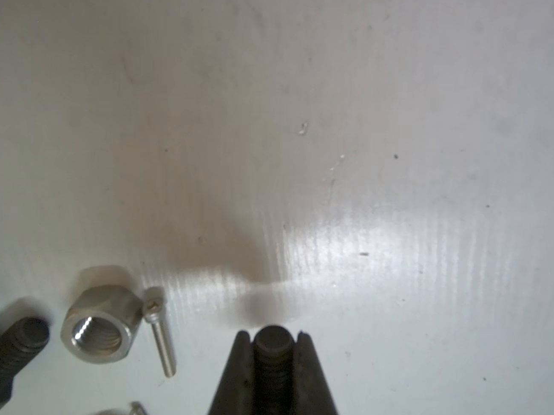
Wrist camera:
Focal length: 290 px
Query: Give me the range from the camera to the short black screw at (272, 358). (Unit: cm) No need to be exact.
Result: 9 cm
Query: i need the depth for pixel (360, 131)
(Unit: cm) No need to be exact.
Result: 10 cm
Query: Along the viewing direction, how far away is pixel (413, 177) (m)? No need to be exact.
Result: 0.11 m
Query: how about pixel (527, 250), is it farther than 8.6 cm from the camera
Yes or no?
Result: Yes
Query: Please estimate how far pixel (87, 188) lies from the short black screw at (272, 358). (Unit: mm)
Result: 80 mm
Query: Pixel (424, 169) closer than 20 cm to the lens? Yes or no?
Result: Yes
